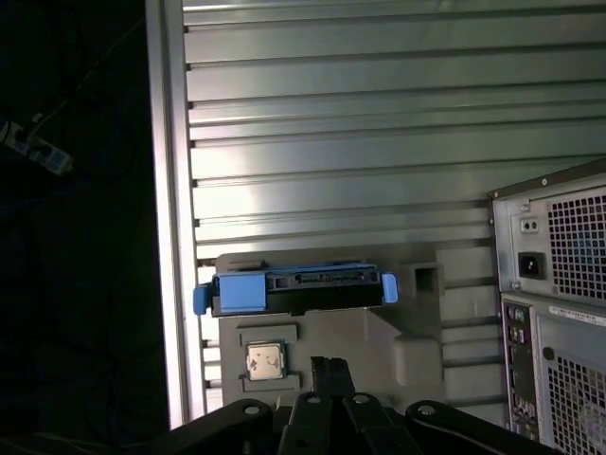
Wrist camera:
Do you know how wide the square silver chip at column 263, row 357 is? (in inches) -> 1.4 inches
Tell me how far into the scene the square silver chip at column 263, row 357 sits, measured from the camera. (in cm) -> 34.9 centimetres
